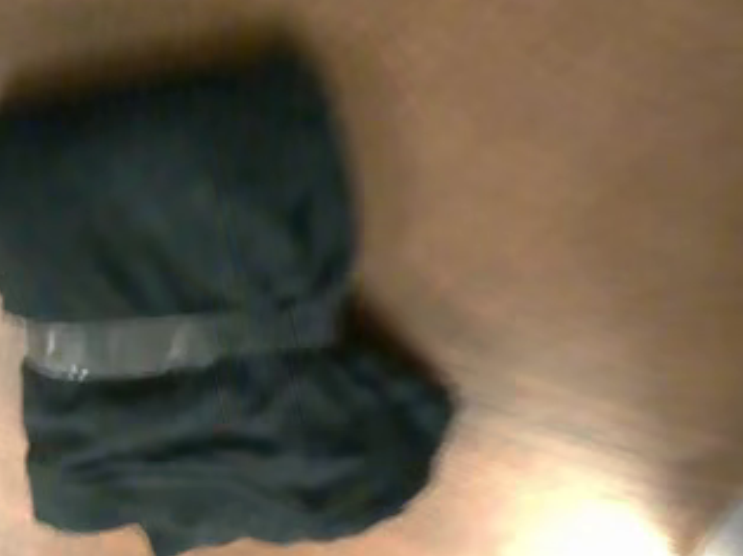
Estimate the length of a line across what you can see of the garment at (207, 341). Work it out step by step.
Physical size ≈ 14.6 cm
Endpoints: (127, 86), (269, 540)
Apparent size = √((269 - 127)² + (540 - 86)²) = 476 px
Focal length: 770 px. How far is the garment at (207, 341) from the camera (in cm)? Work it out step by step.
Distance = focal length · physical size / apparent size = 770 · 14.6 / 476 = 23.6 cm
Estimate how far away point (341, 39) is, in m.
0.228
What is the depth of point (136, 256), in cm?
22.2
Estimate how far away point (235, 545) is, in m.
0.307
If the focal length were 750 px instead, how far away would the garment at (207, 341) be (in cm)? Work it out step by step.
Distance = focal length · physical size / apparent size = 750 · 14.6 / 476 = 23.0 cm
